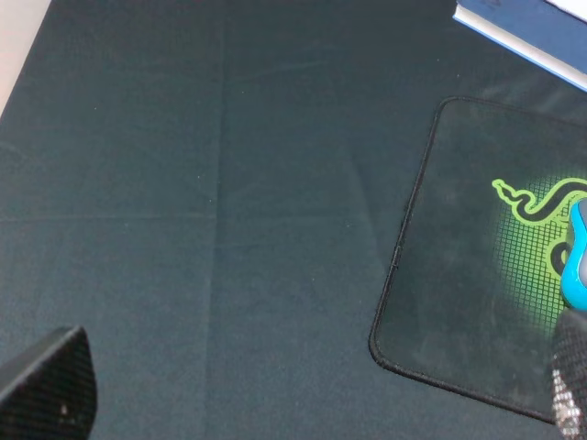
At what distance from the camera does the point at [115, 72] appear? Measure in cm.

49.4

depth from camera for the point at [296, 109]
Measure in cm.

47.1

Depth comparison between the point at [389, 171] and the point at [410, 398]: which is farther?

point at [389, 171]

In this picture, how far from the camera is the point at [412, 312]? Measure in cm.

37.3

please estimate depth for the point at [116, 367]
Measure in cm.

35.5

